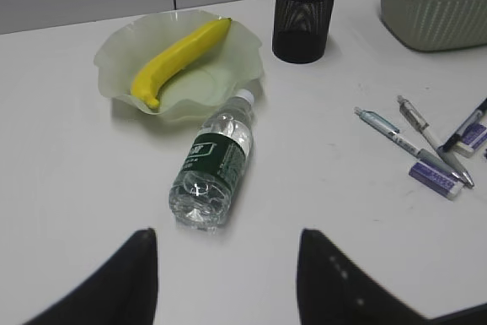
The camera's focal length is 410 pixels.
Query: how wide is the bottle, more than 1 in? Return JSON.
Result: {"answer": true}
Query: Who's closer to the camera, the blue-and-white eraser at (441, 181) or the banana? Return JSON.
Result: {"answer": "blue-and-white eraser"}
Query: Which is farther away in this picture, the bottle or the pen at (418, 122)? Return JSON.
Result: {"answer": "pen"}
